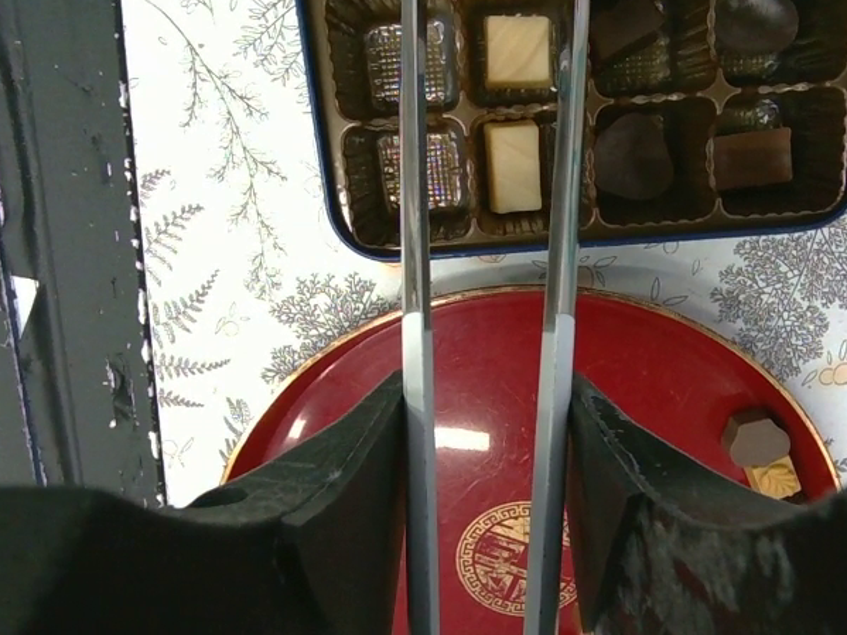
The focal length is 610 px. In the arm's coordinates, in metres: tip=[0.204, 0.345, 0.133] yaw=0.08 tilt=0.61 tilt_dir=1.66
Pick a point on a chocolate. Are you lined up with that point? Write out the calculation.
Chocolate: pixel (752, 7)
Spot straight below the gripper: (492, 278)
Gap right in the picture: about 0.093 m
Gap up in the picture: about 0.103 m
Picture right, in the arm's axes = (cos(yaw), sin(yaw)) = (cos(0.08), sin(0.08)) = (0.997, 0.080)
Picture up, in the arm's axes = (-sin(yaw), cos(yaw)) = (-0.080, 0.997)
Move = gap right * picture right + gap up * picture up = 0.093 * (0.997, 0.080) + 0.103 * (-0.080, 0.997) = (0.084, 0.110) m
New position = tip + move = (0.204, 0.345) + (0.084, 0.110) = (0.288, 0.455) m
Distance to move = sqrt(0.084^2 + 0.110^2) = 0.138 m
Lined up (within 0.02 m)? 0.138 >= 0.02, so no
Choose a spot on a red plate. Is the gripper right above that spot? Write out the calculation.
Red plate: pixel (670, 372)
Spot straight below the gripper: (492, 278)
Gap right in the picture: about 0.082 m
Gap up in the picture: about -0.046 m
Picture right, in the arm's axes = (cos(yaw), sin(yaw)) = (cos(0.08), sin(0.08)) = (0.997, 0.080)
Picture up, in the arm's axes = (-sin(yaw), cos(yaw)) = (-0.080, 0.997)
Move = gap right * picture right + gap up * picture up = 0.082 * (0.997, 0.080) + (-0.046) * (-0.080, 0.997) = (0.085, -0.039) m
New position = tip + move = (0.204, 0.345) + (0.085, -0.039) = (0.289, 0.306) m
Distance to move = sqrt(0.085^2 + (-0.039)^2) = 0.094 m
Lined up (within 0.02 m)? 0.094 >= 0.02, so no
